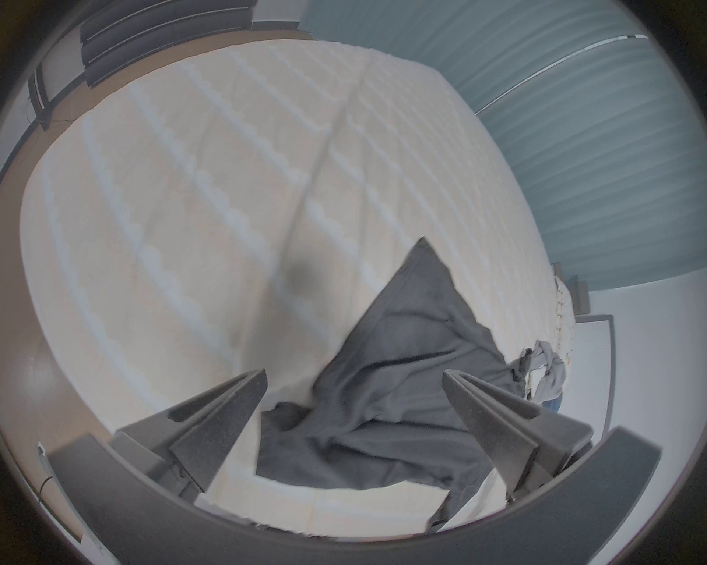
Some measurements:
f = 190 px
Q1. What is the distance between the camera and the point at <196, 311>? Give it in inches. A rough figure will do.
A1. 5 inches.

Q2. What is the distance between the camera and the point at <197, 347>? Give it in inches. A rough figure will do.
A2. 5 inches.

Q3. What is the distance between the camera and the point at <299, 319>? Give it in inches. A rough figure will do.
A3. 6 inches.

Q4. What is the distance between the camera and the point at <266, 336>? Give it in inches. A rough figure will do.
A4. 6 inches.

Q5. What is the distance between the camera and the point at <374, 236>? Give it in inches. A rough figure will do.
A5. 8 inches.

Q6. What is the distance between the camera and the point at <452, 150>? Give it in inches. A rough figure will do.
A6. 14 inches.

